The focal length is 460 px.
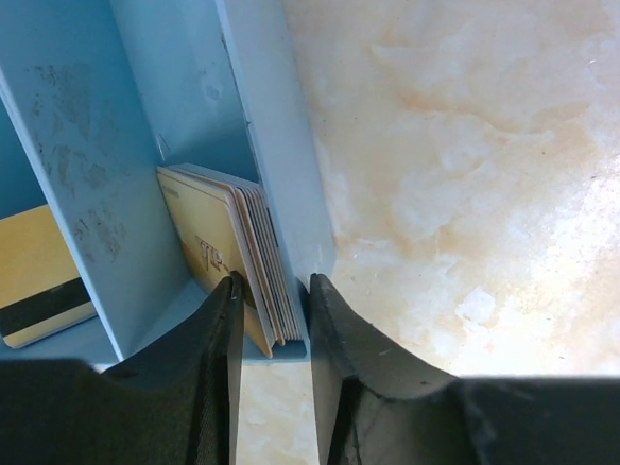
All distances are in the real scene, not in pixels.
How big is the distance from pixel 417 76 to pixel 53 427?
0.168 metres

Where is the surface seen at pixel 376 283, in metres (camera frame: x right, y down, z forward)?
(0.030, 0.023, 0.213)

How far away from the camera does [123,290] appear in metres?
0.179

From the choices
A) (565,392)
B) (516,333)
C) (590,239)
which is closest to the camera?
(565,392)

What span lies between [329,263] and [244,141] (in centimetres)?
6.8

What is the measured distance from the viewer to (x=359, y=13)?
16.7 cm

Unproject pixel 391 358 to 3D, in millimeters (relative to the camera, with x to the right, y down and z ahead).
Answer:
(14, 22, 82)

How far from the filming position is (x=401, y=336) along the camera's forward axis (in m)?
0.222

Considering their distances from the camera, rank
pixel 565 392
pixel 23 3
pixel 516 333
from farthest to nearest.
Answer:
pixel 516 333, pixel 23 3, pixel 565 392

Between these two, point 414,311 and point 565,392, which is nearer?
point 565,392

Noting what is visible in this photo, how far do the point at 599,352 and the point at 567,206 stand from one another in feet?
0.228

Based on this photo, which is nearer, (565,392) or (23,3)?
(565,392)

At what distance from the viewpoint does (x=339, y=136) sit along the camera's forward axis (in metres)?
0.188

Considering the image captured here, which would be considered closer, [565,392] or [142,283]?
[565,392]

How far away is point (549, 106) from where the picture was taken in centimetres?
16.6

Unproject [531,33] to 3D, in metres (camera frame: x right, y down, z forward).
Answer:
(0.074, -0.067, 0.158)

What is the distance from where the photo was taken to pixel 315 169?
0.625ft

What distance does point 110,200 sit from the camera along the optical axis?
0.179 metres

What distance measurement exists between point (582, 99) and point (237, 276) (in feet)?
0.435

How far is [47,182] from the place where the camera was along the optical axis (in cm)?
14.8

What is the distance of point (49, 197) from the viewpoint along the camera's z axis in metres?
0.152

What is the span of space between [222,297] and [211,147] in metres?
0.115

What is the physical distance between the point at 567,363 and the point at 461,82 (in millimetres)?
131
